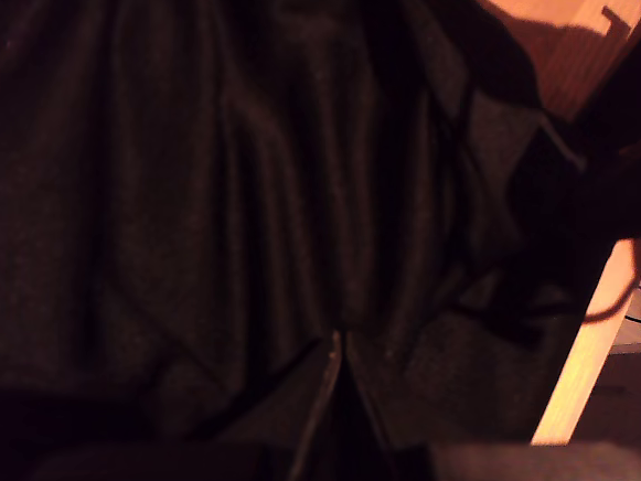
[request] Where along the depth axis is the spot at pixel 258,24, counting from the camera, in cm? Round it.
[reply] 17 cm.
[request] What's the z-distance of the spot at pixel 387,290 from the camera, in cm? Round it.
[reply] 18 cm.
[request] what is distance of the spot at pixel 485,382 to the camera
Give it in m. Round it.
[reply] 0.18 m.
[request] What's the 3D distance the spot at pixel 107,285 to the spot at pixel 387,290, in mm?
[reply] 93 mm.
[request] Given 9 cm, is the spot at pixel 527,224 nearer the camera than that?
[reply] No.
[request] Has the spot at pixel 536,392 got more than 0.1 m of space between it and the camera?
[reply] Yes.
